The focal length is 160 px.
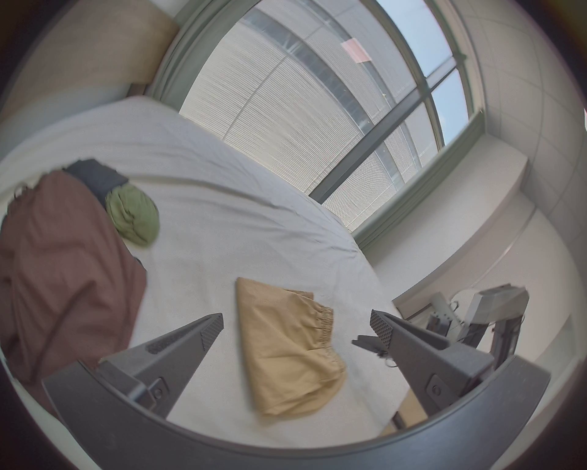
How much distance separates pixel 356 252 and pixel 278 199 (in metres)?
0.77

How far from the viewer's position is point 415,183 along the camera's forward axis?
1.47 meters

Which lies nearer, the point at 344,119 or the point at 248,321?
the point at 248,321

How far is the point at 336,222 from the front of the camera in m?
1.39

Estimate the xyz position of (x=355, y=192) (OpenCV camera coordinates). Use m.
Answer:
(0.640, -0.445, 1.557)

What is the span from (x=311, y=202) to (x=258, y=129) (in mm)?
697

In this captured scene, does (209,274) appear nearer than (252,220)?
Yes

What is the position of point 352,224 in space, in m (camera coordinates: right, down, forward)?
(0.714, -0.138, 1.846)

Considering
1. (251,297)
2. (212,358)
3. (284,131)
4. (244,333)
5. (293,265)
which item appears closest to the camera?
(212,358)

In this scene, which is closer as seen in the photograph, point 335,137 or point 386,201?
point 335,137

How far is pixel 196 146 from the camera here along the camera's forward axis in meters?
0.58

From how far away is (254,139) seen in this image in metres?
1.06

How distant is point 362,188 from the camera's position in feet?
5.05

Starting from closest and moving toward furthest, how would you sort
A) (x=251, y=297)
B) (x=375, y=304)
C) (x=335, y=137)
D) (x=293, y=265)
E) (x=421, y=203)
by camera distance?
(x=251, y=297), (x=293, y=265), (x=375, y=304), (x=335, y=137), (x=421, y=203)

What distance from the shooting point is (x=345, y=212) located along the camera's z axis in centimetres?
171.0

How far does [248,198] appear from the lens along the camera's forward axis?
1.930 feet

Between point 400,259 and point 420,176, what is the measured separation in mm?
1011

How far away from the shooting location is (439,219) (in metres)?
1.49

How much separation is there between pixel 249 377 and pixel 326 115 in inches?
59.26

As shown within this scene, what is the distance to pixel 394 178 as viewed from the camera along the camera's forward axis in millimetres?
1534

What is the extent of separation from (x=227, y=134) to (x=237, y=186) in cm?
72.0

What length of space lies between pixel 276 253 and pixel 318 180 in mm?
1185

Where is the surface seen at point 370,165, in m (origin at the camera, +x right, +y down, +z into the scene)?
(0.752, -0.682, 1.377)
